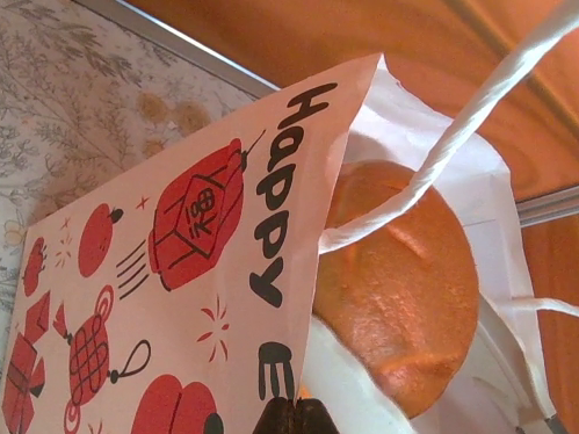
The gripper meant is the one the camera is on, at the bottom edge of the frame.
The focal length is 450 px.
**Distance the end effector must still advance to draw even with the round bun at (396, 293)?**
5.0 centimeters

**how much do i slide the jaws over and up or down so they're lined up on the round bun at (396, 293)**
right by 3.2 centimeters, up by 0.2 centimeters

